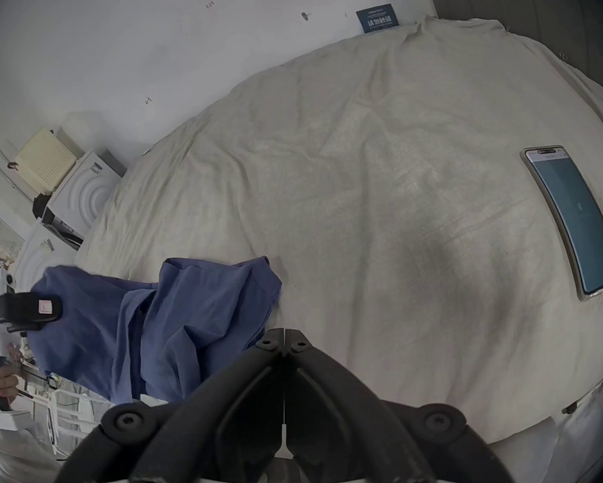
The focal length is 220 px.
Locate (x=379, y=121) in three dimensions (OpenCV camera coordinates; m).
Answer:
(0.107, -0.158, 0.260)

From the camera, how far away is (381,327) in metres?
0.157

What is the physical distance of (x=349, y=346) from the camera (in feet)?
0.523

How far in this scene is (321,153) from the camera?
28.4 cm

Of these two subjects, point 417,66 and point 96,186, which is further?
point 96,186

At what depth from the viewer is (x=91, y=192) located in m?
1.007

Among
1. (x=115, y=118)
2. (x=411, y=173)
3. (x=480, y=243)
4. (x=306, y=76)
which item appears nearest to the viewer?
(x=480, y=243)

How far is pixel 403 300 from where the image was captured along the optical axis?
0.159m

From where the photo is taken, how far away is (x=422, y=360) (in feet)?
0.428

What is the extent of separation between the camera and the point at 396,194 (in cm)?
20.7

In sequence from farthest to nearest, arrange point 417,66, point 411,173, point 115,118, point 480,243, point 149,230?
point 115,118 > point 149,230 > point 417,66 > point 411,173 > point 480,243

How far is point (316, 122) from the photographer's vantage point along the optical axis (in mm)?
332

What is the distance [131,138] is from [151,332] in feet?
5.177

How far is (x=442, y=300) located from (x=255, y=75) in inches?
41.14

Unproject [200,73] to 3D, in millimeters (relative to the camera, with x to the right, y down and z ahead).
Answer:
(-501, -857, 846)

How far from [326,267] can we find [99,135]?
6.172 ft

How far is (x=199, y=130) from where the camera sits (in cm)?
65.4

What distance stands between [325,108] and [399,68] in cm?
17.7

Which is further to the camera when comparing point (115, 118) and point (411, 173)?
point (115, 118)

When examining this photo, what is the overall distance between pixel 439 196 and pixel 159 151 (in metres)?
1.097

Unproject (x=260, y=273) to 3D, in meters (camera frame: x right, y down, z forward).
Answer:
(-0.038, 0.029, 0.204)

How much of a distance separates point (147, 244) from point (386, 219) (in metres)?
0.422
